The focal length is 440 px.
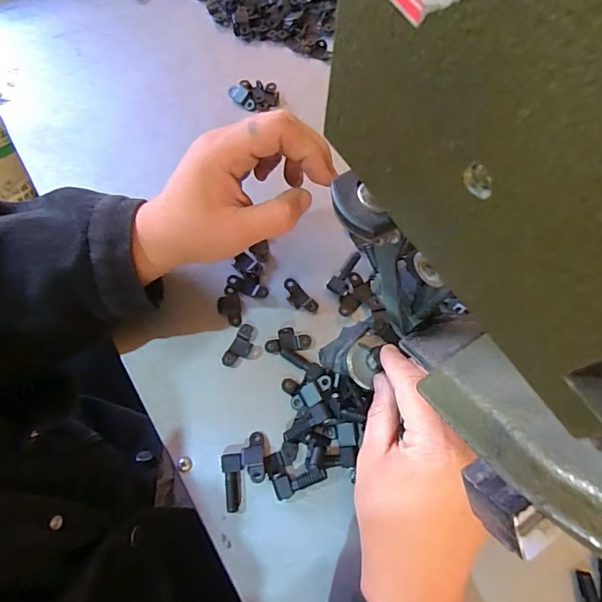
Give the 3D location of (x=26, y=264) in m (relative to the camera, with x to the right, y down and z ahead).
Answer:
(-0.177, -0.024, 0.284)

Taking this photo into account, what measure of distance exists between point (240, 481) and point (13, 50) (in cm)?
47.5

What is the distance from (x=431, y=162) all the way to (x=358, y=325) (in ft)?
0.859

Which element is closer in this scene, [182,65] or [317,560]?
[317,560]

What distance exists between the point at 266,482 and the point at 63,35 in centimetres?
48.4

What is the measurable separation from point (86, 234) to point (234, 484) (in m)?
0.190

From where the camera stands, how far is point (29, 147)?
0.401m

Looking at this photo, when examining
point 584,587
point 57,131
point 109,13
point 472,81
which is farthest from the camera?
point 109,13

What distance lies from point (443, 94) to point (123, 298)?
0.258 m

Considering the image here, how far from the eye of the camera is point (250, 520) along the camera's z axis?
294 millimetres

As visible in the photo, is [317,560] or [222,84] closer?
[317,560]

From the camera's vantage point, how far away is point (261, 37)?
1.485ft

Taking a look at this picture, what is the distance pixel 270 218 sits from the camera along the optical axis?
0.259 metres

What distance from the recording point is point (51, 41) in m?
0.452

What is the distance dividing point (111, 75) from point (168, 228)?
0.269m

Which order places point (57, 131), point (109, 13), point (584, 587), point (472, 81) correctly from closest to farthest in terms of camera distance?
point (472, 81), point (584, 587), point (57, 131), point (109, 13)

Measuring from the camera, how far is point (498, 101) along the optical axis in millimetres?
64

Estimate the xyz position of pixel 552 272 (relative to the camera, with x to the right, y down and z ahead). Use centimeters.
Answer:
(4.1, -0.5, 7.2)

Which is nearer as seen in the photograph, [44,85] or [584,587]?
[584,587]

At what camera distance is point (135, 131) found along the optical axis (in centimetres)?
41.1

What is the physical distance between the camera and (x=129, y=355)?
33.3 cm

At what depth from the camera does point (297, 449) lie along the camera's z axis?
307 mm

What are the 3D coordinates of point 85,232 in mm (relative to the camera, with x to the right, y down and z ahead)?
(-137, -43, 281)
